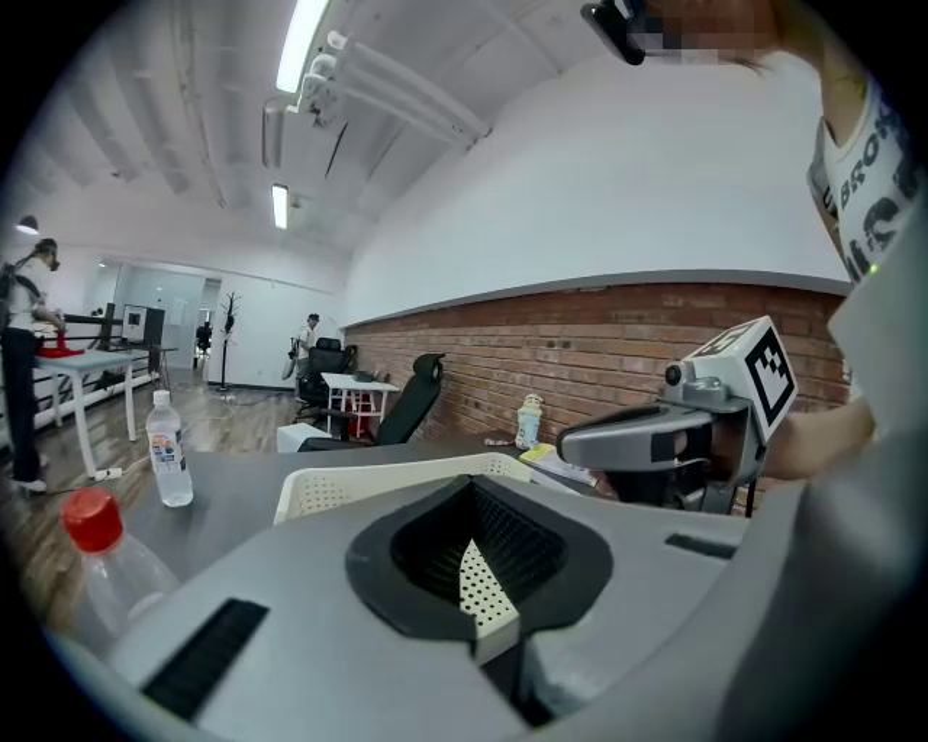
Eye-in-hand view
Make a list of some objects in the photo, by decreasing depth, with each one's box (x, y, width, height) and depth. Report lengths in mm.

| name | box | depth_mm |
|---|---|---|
| black office chair | [294, 338, 63, 85] | 2821 |
| white table | [320, 372, 79, 50] | 1675 |
| black office chair | [299, 354, 145, 98] | 1202 |
| light blue bottle | [515, 394, 29, 57] | 825 |

